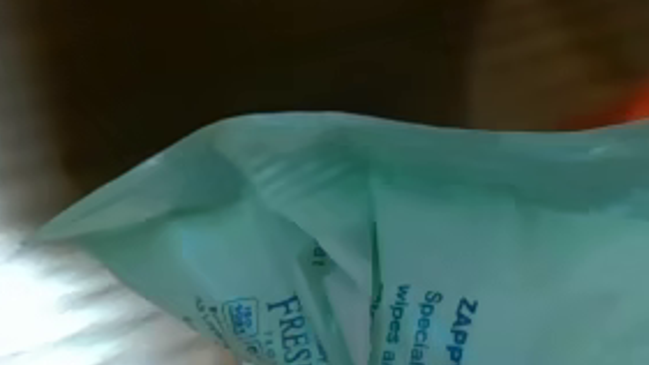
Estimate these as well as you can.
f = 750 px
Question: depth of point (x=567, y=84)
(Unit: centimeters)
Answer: 11.2

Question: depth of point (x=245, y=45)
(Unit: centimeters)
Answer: 10.0

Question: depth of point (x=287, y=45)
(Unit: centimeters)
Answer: 10.2

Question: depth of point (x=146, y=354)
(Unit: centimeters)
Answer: 11.5

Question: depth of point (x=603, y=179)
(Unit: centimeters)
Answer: 8.3

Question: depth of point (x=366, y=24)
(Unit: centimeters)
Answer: 10.3

